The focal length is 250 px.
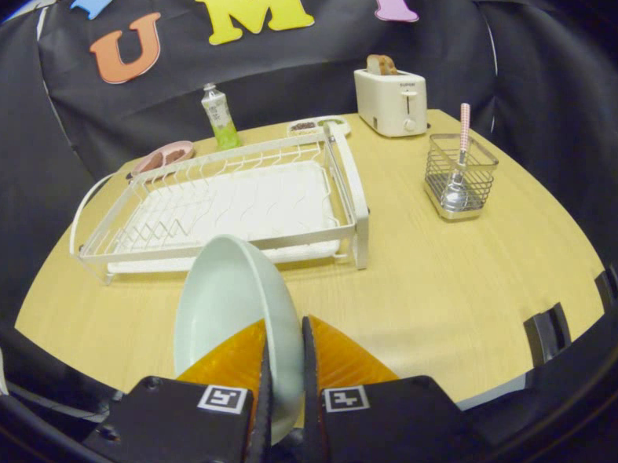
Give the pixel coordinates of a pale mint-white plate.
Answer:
(229, 300)

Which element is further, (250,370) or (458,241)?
(458,241)

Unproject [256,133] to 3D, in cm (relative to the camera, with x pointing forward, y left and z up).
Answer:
(70.0, 15.6, 34.1)

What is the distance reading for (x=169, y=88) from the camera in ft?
2.06

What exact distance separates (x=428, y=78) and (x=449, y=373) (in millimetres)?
958

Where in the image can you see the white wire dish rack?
(359,207)

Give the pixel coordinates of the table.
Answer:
[449, 285]

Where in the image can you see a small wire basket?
[480, 168]

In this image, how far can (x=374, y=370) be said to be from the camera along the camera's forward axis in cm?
8.7

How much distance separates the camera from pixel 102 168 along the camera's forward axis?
74.6 centimetres

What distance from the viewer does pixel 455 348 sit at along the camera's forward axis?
0.19 m

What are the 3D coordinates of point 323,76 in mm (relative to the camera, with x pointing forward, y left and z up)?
(670, -59, 572)

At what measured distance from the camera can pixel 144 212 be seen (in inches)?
17.38

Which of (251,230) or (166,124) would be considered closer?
(251,230)

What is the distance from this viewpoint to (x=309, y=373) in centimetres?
8.6

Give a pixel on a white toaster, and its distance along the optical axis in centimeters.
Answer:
(390, 102), 46.2 centimeters

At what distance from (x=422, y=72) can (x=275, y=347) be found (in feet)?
3.21

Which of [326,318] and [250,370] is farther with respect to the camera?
[326,318]

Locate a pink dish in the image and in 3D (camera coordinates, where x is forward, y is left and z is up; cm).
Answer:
(165, 155), at (68.1, 45.7, 27.6)

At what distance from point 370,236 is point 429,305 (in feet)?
0.45

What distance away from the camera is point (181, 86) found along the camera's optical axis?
634mm

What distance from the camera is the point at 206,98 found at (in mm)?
484

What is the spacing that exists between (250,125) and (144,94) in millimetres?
431
